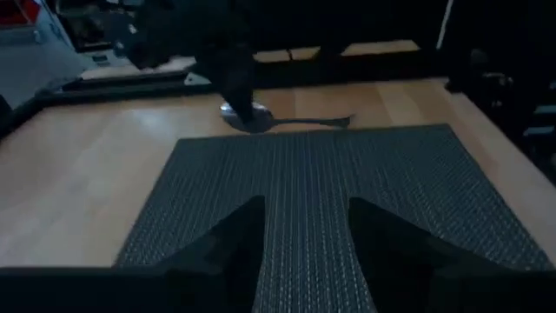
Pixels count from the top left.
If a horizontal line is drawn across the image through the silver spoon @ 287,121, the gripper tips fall below it.
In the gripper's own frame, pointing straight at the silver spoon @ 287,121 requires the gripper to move down.
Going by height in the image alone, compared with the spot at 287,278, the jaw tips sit higher.
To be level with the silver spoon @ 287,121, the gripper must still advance 0.302 metres.
